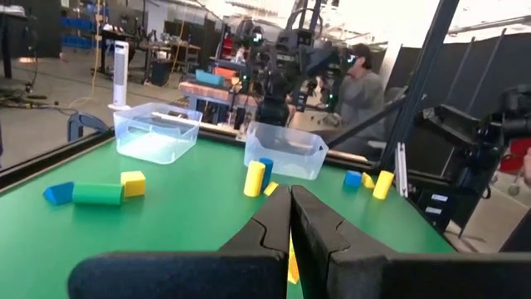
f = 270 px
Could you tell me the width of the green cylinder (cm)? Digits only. 2.9
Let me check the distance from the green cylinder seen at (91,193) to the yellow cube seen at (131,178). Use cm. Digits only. 6.2
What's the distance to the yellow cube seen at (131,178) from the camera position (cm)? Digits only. 43.3
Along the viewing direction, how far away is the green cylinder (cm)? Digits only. 38.4
